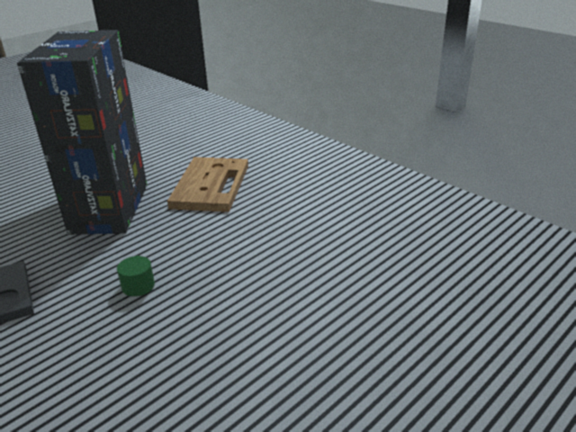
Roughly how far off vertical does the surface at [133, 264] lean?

90 deg

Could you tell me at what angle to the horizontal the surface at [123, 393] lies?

0 deg

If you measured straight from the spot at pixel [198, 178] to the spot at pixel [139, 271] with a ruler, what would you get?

9.2 inches

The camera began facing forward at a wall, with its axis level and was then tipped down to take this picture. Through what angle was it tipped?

33 deg

